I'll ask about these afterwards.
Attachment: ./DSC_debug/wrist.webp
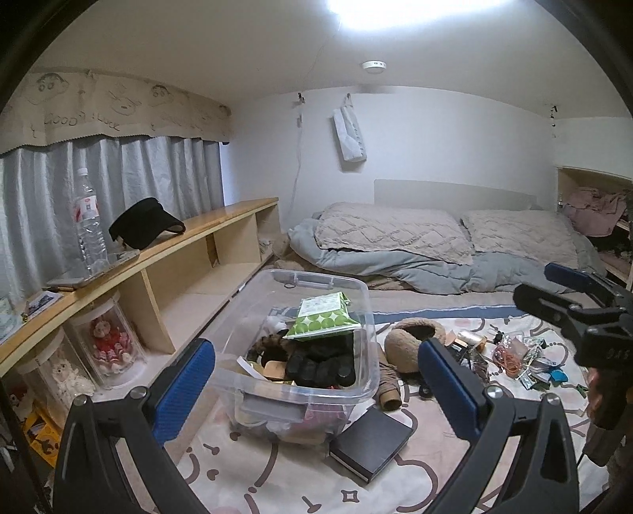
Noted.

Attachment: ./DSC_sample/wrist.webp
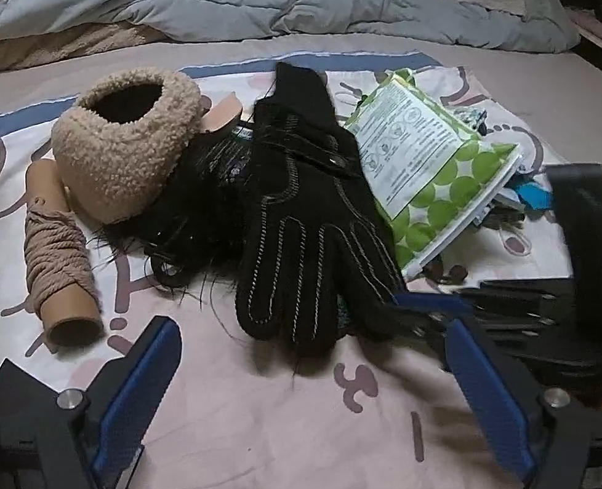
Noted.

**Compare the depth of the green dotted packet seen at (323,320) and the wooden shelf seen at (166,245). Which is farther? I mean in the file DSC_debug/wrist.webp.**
the wooden shelf

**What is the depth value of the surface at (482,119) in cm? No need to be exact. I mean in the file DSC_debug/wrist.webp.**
roughly 97 cm

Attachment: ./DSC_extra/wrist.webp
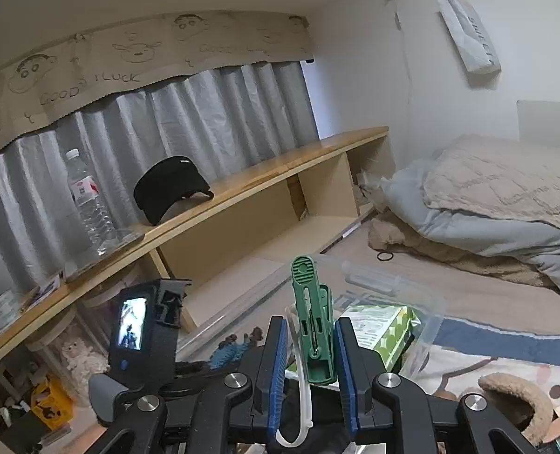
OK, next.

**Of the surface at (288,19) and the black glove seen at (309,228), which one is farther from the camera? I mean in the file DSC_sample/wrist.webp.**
the surface at (288,19)

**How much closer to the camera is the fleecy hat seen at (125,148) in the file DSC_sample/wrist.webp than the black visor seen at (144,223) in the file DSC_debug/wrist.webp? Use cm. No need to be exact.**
26 cm

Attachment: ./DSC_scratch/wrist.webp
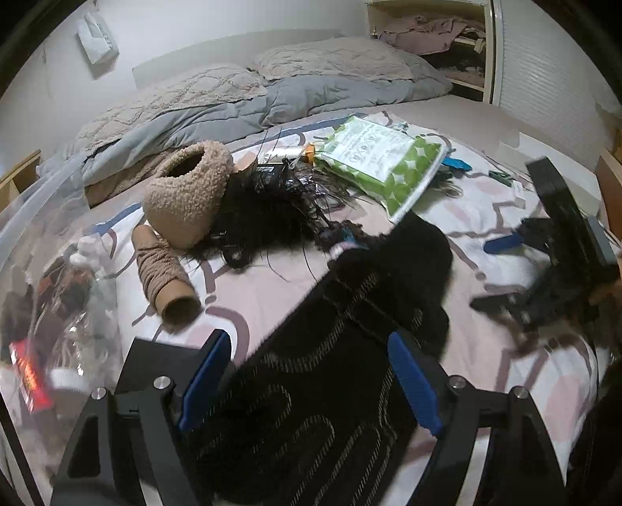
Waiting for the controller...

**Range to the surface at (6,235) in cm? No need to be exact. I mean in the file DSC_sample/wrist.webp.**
roughly 29 cm

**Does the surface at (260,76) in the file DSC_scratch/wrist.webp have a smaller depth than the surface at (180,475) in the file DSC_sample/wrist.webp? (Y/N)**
N

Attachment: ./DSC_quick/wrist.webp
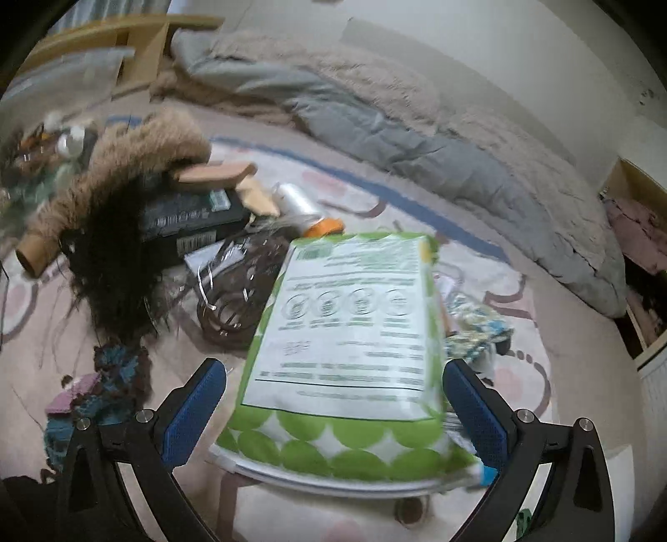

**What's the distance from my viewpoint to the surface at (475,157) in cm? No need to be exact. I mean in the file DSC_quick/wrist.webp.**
roughly 50 cm

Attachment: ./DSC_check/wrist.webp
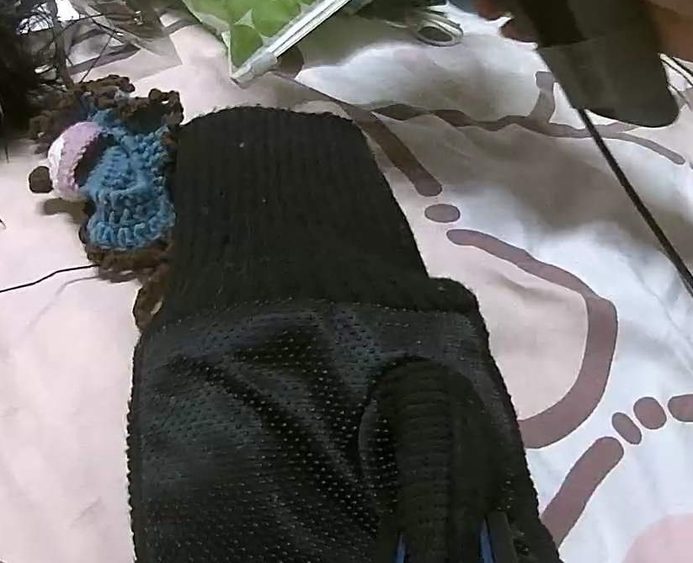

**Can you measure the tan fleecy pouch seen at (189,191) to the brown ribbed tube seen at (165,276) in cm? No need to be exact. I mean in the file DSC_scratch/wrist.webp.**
roughly 10 cm

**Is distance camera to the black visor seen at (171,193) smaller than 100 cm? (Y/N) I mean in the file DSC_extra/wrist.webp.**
Y

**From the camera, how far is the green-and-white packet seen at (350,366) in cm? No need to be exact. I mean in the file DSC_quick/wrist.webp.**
roughly 11 cm

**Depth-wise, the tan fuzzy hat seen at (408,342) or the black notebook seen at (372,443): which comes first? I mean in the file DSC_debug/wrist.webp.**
the black notebook

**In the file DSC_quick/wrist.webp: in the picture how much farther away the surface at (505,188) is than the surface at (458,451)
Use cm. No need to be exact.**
roughly 41 cm

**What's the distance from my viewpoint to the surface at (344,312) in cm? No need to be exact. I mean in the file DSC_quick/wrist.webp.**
roughly 13 cm

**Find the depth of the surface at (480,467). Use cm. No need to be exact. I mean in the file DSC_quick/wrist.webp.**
roughly 9 cm

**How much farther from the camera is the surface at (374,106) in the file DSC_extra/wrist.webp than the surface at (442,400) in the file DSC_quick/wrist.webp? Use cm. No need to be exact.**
103 cm

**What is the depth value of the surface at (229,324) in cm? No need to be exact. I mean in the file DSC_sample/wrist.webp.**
roughly 27 cm

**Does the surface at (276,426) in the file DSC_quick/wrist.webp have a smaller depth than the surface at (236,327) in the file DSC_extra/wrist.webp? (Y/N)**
Y

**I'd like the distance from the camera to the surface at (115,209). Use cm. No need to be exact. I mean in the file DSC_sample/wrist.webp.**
roughly 27 cm

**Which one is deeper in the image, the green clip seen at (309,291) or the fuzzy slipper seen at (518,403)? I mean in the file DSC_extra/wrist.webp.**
the fuzzy slipper

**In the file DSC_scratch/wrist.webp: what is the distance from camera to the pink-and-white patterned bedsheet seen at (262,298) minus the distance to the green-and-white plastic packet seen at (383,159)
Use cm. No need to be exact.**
roughly -6 cm

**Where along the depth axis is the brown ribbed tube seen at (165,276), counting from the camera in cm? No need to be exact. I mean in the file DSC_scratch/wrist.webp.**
roughly 22 cm

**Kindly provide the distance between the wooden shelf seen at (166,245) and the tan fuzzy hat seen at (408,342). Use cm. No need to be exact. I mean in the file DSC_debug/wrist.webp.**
roughly 63 cm

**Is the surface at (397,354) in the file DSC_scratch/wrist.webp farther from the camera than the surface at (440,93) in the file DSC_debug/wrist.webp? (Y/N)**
N

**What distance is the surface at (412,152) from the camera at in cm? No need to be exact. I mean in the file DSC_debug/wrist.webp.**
roughly 116 cm

